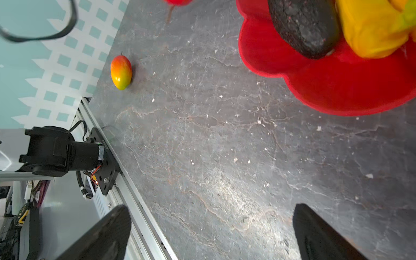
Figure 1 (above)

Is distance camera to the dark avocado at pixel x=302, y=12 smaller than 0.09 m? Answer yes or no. no
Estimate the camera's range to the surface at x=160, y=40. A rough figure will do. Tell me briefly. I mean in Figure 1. 0.40 m or so.
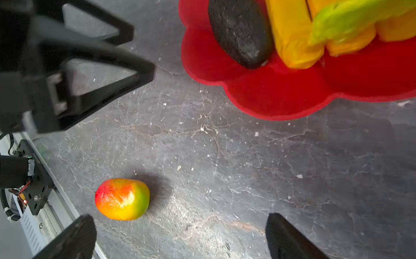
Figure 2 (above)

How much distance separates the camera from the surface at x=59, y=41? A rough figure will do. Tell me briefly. Around 0.09 m.
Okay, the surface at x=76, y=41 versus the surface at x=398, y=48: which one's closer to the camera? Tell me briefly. The surface at x=76, y=41, it seems.
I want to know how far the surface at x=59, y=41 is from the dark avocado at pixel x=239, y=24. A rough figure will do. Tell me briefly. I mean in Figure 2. Looks like 0.16 m.
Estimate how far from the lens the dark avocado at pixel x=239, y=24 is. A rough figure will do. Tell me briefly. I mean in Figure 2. It's 0.19 m away.
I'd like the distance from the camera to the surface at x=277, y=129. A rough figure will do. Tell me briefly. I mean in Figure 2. Approximately 0.21 m.
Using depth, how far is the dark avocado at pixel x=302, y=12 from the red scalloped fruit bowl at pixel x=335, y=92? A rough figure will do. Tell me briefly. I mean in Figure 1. Approximately 0.08 m.
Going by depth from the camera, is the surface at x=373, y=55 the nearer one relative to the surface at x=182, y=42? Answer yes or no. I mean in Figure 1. yes
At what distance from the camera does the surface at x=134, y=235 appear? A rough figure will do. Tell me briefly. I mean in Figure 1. It's roughly 0.34 m from the lens.
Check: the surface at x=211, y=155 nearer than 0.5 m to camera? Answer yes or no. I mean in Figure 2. yes
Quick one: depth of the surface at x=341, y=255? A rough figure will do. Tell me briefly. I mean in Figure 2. The surface at x=341, y=255 sits about 0.17 m away.
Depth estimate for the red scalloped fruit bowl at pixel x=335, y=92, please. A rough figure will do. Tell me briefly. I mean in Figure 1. Its depth is about 0.15 m.
